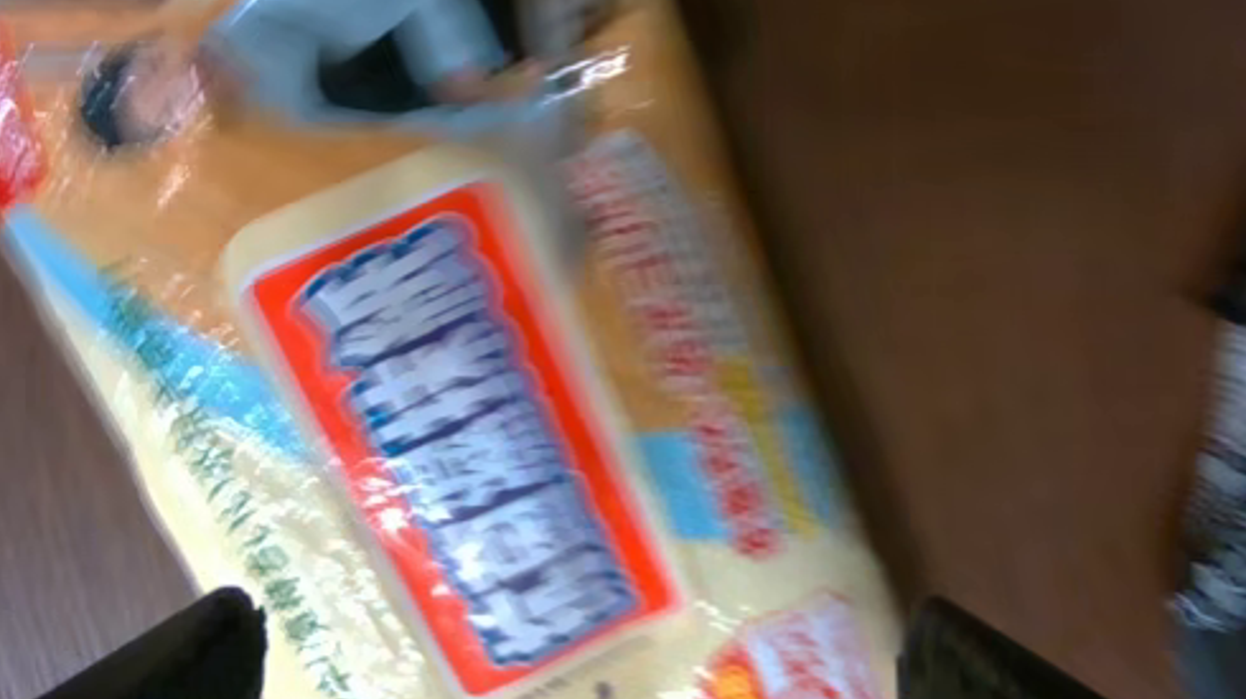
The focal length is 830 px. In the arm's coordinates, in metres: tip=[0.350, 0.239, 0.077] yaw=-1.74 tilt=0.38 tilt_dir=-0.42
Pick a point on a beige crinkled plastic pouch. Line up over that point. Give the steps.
Beige crinkled plastic pouch: at (334, 146)
Going straight down, the gripper lands at: (550, 522)
Gap right in the picture ≈ -0.035 m
Gap up in the picture ≈ 0.063 m
Picture right, in the arm's axes = (cos(yaw), sin(yaw)) = (cos(-1.74), sin(-1.74)) = (-0.168, -0.986)
Picture up, in the arm's axes = (-sin(yaw), cos(yaw)) = (0.986, -0.168)
Move = gap right × picture right + gap up × picture up = -0.035 × (-0.168, -0.986) + 0.063 × (0.986, -0.168) = (0.068, 0.024) m
Target = tip + move = (0.350, 0.239) + (0.068, 0.024) = (0.418, 0.263) m
Length of the move = √(0.068² + 0.024²) = 0.072 m
Lined up already (within 0.02 m)? 0.072 ≥ 0.02, so no
